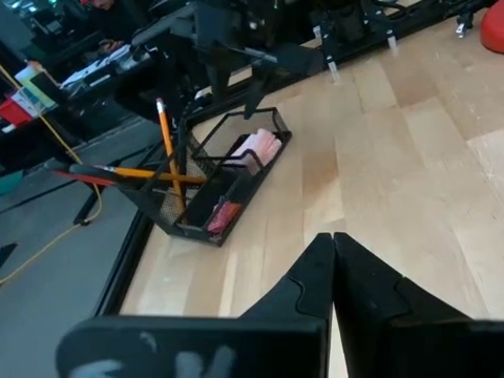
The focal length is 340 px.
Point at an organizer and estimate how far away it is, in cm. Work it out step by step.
Location: (234, 173)
Edges: (157, 225), (287, 130)
Size in the image = √((287 - 157)² + (225 - 130)²) = 161 px
Actual size ≈ 22.2 cm
Distance from the camera = focal length · actual size / size in the image = 340 · 22.2 / 161 = 46.9 cm
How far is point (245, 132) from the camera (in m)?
0.550
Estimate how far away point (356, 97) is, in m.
0.510
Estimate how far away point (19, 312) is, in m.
2.024
